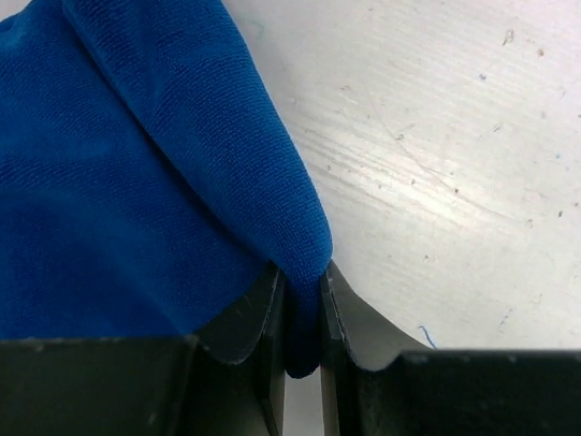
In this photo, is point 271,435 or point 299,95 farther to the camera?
point 299,95

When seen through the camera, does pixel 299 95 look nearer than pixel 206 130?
No

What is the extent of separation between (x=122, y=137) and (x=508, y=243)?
15.8 cm

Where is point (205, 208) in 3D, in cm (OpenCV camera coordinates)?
(-3.1, -0.3, 15.7)

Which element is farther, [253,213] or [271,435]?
[253,213]

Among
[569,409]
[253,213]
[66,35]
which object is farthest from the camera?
[66,35]

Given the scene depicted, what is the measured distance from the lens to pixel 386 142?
17.1 centimetres

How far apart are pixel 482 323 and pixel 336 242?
0.231 feet

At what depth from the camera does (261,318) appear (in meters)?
0.092

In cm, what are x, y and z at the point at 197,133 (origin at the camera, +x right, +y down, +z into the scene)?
(-3.0, -2.7, 13.9)

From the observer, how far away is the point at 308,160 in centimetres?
17.1

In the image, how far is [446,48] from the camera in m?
0.171

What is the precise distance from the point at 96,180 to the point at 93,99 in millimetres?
30

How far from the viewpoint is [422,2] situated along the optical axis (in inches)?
6.71

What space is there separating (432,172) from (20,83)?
0.160 metres

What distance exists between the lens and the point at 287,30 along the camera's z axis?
0.170 meters

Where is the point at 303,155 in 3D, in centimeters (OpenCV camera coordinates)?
(0.5, -2.5, 17.1)

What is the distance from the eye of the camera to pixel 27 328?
0.531 ft

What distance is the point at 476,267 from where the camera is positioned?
17.2 cm

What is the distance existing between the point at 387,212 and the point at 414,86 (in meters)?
0.053

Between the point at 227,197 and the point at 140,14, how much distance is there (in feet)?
0.221

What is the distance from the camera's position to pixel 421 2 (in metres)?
0.171

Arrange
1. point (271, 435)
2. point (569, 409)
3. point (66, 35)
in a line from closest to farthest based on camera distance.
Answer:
1. point (569, 409)
2. point (271, 435)
3. point (66, 35)
